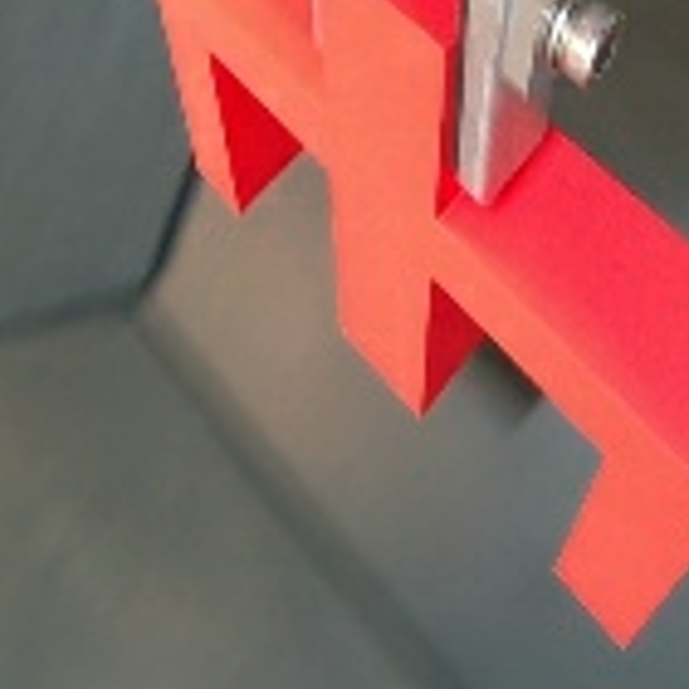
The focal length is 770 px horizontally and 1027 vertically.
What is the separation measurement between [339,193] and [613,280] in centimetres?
6.0

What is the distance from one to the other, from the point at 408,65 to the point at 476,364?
1.094ft

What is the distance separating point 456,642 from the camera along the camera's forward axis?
47.4 centimetres

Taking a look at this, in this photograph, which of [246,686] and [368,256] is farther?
[246,686]

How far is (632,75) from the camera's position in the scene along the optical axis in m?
0.384

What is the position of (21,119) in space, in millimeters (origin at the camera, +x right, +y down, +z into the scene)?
(-212, -112, 503)

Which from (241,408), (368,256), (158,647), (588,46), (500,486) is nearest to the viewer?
(588,46)

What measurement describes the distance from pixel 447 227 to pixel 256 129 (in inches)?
3.51

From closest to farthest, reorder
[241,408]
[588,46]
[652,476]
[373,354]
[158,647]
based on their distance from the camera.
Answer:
1. [588,46]
2. [652,476]
3. [373,354]
4. [158,647]
5. [241,408]

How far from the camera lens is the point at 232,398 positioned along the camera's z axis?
0.544 metres

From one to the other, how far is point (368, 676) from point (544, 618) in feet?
0.358

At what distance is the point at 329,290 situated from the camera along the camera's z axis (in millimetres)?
494

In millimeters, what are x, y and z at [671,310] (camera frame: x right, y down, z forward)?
(58, -5, 133)

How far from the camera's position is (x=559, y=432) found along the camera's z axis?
426 mm

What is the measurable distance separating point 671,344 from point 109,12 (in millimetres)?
439

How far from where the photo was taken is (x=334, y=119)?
151 millimetres

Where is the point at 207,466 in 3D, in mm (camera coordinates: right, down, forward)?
(-90, 60, 522)

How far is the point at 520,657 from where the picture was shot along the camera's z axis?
454 millimetres

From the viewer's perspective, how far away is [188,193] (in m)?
0.547

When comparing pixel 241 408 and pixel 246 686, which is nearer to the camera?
pixel 246 686

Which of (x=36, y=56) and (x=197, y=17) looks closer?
(x=197, y=17)

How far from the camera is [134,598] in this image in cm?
49.3

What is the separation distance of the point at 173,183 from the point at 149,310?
7.9cm
